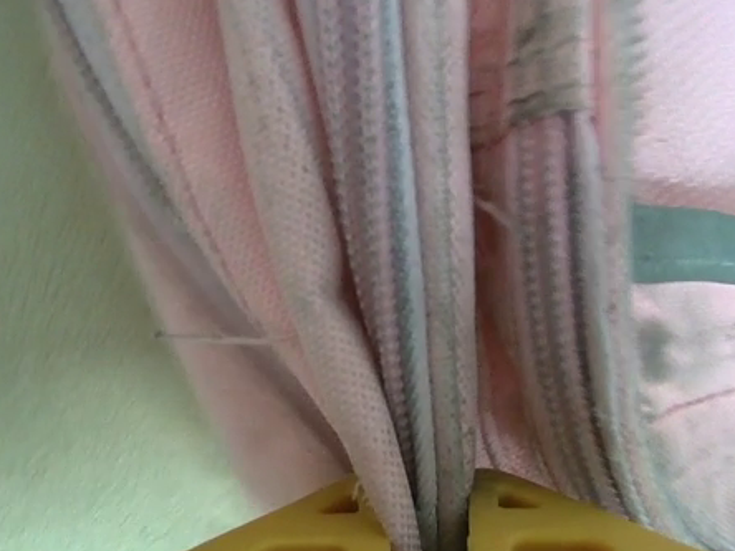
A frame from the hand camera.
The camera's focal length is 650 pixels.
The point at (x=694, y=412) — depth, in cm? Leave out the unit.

16.9

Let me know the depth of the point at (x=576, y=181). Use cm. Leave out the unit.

9.8

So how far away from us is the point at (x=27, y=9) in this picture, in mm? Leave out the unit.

113

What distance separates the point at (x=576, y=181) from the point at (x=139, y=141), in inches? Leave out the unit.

2.6

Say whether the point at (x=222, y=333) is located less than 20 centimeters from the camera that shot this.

Yes.

